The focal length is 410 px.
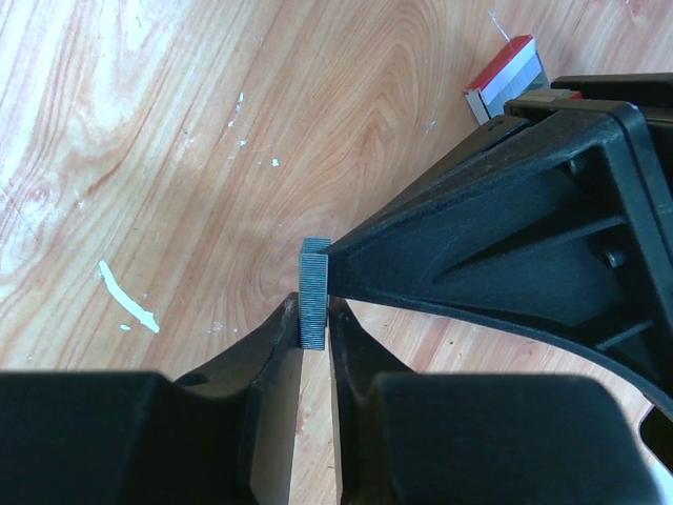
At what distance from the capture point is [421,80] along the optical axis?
0.174 m

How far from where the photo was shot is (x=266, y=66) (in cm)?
14.4

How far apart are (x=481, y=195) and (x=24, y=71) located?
131 mm

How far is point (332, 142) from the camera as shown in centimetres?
16.5

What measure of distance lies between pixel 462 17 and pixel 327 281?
135 millimetres

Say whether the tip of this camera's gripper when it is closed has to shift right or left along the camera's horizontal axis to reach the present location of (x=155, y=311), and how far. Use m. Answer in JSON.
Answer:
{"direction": "left", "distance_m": 0.060}

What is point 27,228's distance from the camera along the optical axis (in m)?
0.126

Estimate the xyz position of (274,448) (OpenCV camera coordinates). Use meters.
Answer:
(-0.012, 0.039, 0.080)

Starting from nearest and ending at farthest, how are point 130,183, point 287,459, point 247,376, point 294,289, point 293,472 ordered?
point 247,376, point 287,459, point 130,183, point 294,289, point 293,472

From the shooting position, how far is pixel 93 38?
11.9 cm

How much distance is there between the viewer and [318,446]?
0.700ft

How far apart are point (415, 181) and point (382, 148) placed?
0.054 meters

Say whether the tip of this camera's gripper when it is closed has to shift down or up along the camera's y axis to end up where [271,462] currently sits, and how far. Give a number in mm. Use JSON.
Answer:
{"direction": "down", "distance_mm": 21}

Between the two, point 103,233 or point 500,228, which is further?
point 103,233

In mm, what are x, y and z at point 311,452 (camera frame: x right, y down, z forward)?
(-11, 106, 213)

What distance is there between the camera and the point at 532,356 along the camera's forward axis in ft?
0.924

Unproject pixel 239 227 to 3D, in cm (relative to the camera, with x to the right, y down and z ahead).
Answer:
(-3.6, -0.8, 15.8)

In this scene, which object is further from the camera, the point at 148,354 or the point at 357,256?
the point at 148,354

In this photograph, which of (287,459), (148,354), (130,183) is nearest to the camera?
(287,459)

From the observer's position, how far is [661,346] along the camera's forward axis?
11.4 cm

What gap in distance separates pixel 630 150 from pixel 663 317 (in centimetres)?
4.8

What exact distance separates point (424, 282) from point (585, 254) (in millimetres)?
45

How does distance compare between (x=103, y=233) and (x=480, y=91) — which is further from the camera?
(x=480, y=91)

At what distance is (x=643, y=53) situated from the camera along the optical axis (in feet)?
0.777

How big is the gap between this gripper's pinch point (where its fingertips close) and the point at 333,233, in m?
0.040

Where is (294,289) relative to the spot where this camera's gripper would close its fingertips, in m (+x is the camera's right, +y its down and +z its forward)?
(-0.010, -0.002, 0.029)

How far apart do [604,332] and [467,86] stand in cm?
12.2
